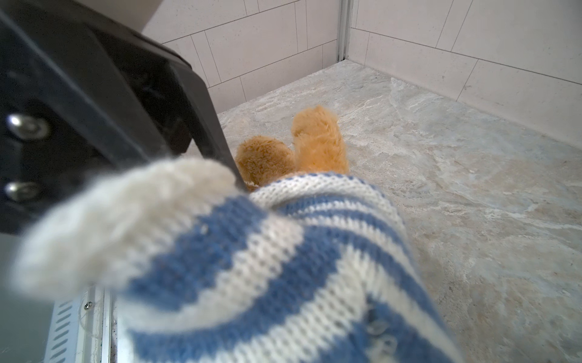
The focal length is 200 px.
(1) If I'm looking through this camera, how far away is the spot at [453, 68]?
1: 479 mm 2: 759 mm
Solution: 1: 479 mm
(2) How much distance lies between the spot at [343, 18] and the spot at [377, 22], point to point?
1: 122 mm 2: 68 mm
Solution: 1: 122 mm
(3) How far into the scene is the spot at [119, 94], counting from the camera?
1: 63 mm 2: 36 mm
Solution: 1: 63 mm
